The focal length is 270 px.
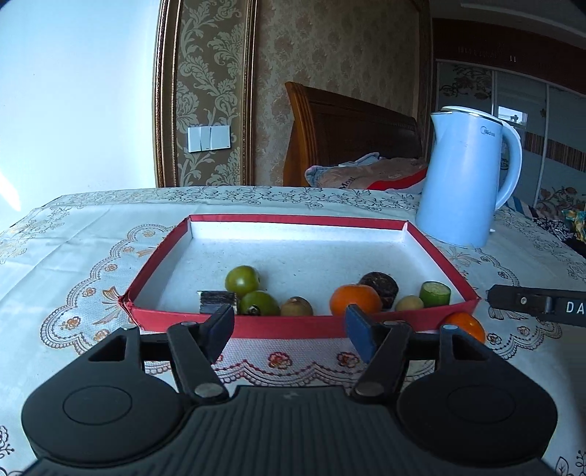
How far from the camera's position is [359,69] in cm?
150.9

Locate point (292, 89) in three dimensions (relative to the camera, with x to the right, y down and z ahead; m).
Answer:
(0.006, -0.714, 1.127)

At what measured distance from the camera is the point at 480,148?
0.34 metres

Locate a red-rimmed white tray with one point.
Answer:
(293, 326)

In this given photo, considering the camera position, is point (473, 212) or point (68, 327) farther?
point (473, 212)

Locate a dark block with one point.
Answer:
(216, 302)

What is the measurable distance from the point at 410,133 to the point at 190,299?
8.277 feet

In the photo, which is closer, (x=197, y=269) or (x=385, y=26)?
(x=197, y=269)

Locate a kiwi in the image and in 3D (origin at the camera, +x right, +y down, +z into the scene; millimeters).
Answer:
(297,307), at (5, 50, 215)

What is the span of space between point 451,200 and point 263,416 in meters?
0.45

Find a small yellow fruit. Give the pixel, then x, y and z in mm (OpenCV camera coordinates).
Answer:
(409, 303), at (105, 53, 223)

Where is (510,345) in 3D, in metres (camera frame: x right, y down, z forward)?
(0.219, 0.102, 0.193)

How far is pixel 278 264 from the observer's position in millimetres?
321

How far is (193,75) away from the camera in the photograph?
771 mm

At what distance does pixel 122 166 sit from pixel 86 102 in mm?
263

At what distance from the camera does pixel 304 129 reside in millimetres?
1160

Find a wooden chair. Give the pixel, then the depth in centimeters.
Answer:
[348,136], 143.0 centimeters

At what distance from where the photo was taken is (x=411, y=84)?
7.079ft

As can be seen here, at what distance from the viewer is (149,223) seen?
419 millimetres

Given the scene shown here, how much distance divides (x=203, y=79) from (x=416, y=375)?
1.01 meters

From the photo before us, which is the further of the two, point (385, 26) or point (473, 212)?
point (385, 26)

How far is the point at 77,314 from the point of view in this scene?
0.21 meters

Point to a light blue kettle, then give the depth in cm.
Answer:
(465,179), 37.1 cm
